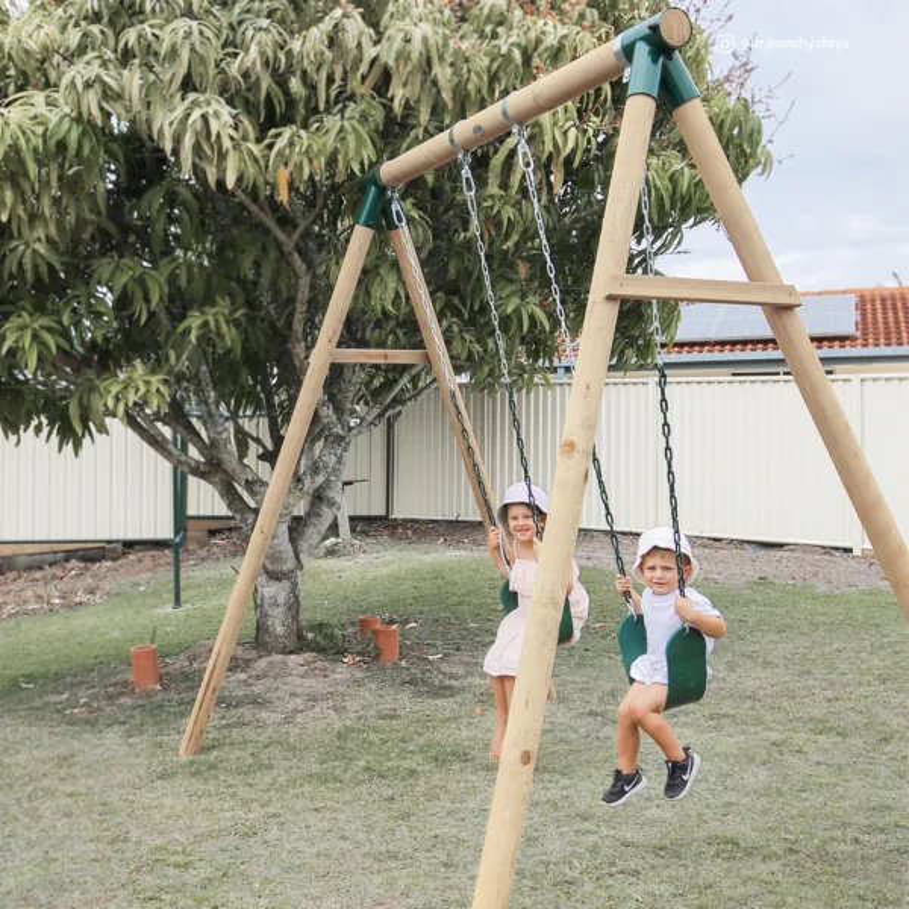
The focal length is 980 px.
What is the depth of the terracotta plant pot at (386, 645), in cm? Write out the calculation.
Opposite edges: (386, 624), (386, 662)
True span ≈ 22.8 cm
Span in the image = 662 − 624 = 38 px
Depth = focal length × true span / span in the image = 980 × 22.8 / 38 = 588.0 cm
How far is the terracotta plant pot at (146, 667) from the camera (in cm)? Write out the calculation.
Opposite edges: (142, 644), (147, 691)
True span ≈ 25.1 cm
Span in the image = √((147 − 142)² + (691 − 644)²) = 47 px
Depth = focal length × true span / span in the image = 980 × 25.1 / 47 = 523.4 cm
